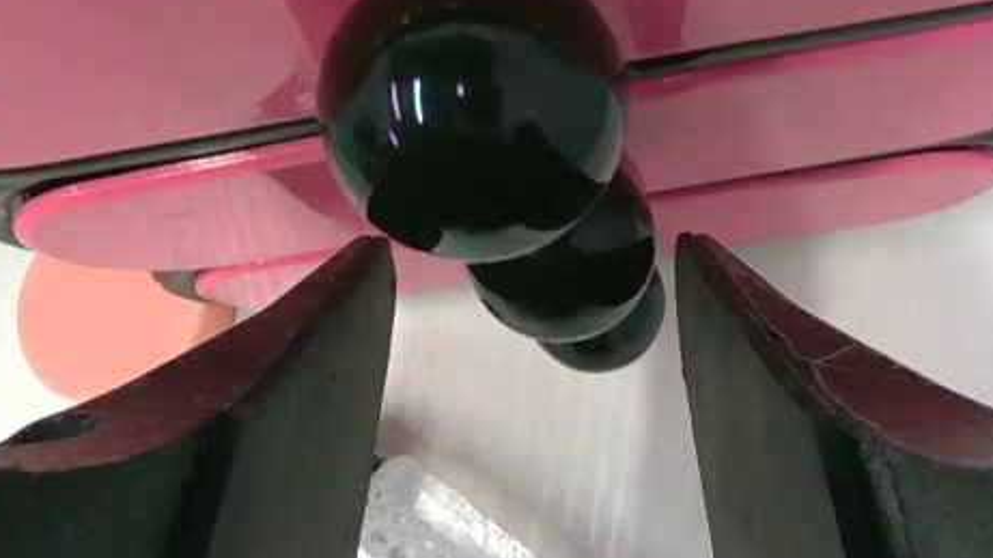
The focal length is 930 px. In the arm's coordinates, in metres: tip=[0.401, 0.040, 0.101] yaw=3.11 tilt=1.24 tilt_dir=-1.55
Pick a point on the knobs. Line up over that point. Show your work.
Knobs: pixel (474, 106)
Going straight down, the gripper lands at: (528, 252)
Gap right in the picture ≈ 0.006 m (as if seen from straight overhead; perspective puts the point's pixel left of the landing spot)
Gap up in the picture ≈ -0.004 m
Picture right, in the arm's axes = (cos(yaw), sin(yaw)) = (cos(3.11), sin(3.11)) = (-1.000, 0.032)
Picture up, in the arm's axes = (-sin(yaw), cos(yaw)) = (-0.032, -1.000)
Move = gap right · picture right + gap up · picture up = 0.006 · (-1.000, 0.032) + (-0.004) · (-0.032, -1.000) = (-0.006, 0.004) m
Target = tip + move = (0.401, 0.040) + (-0.006, 0.004) = (0.395, 0.044) m
Length of the move = √((-0.006)² + 0.004²) = 0.007 m
Already lined up (within 0.02 m)? 0.007 < 0.02, so yes
